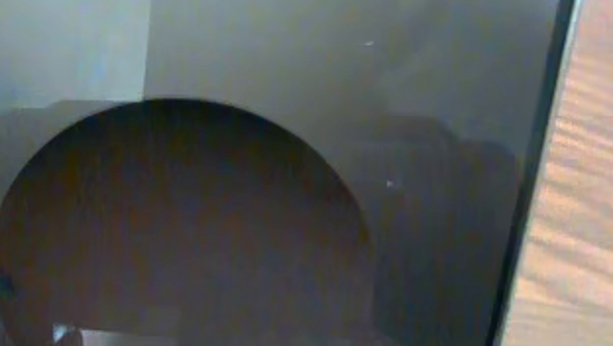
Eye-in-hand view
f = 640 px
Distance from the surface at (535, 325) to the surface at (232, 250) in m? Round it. 0.32
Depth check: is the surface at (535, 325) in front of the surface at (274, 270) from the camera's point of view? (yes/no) No
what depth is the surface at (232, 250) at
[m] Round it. 0.08
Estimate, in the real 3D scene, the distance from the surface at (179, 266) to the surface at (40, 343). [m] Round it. 0.02
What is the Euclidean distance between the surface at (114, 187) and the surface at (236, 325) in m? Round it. 0.02
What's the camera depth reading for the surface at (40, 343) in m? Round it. 0.07
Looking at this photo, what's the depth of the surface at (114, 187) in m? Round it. 0.07
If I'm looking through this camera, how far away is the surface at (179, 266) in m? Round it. 0.07
